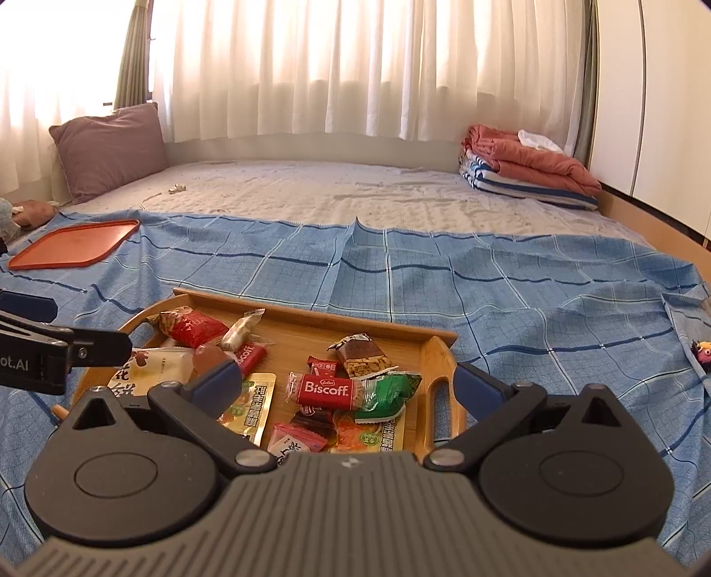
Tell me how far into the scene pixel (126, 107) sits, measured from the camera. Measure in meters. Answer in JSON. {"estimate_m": 1.202}
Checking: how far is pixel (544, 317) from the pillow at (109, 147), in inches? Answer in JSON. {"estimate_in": 64.5}
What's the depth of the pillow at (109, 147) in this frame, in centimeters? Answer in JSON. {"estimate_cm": 107.5}
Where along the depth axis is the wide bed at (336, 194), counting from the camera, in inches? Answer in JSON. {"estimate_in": 39.0}
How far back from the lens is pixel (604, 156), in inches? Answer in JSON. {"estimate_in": 40.9}
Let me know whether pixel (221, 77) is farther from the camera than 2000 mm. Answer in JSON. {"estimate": false}
